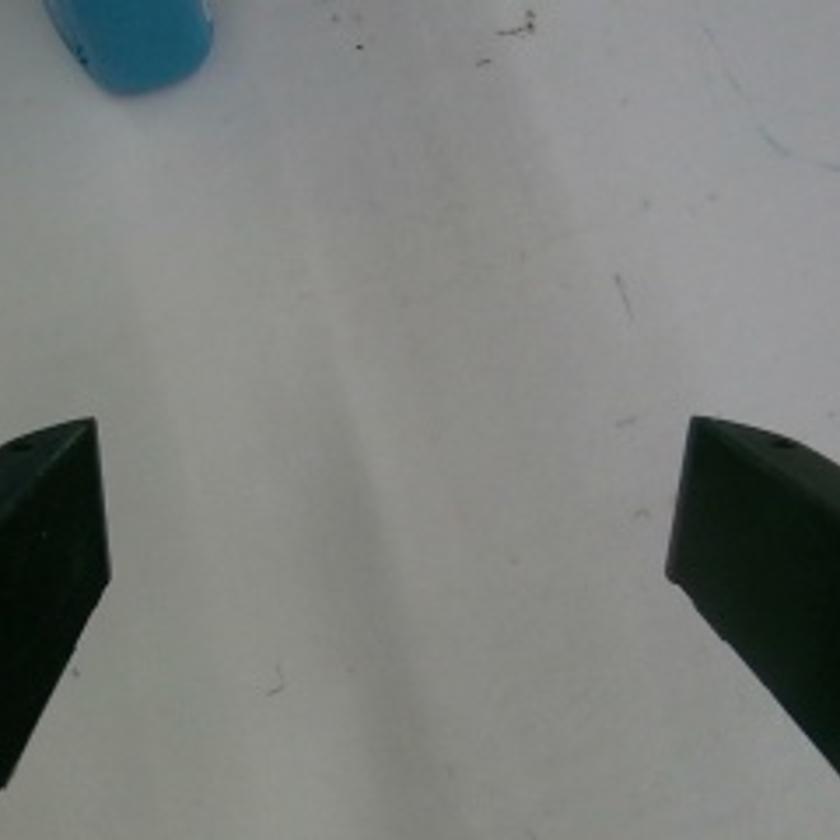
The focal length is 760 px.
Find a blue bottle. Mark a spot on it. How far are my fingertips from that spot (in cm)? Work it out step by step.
Where the fingertips would meet: at (380, 478), depth ≈ 11.2 cm
Blue bottle: at (138, 43), depth ≈ 22.0 cm
Ahead = object depth − fingertip depth = 22.0 − 11.2 = 10.8 cm
Right of the fingertips ≈ -6.2 cm
Down from the fingertips ≈ -11.9 cm
Straight-line distance = √(ahead² + right² + down²) = √(10.8² + (-6.2)² + (-11.9)²) = 17.2 cm
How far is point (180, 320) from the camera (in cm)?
23.2
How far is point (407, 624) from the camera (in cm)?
21.6
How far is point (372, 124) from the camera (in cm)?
24.4
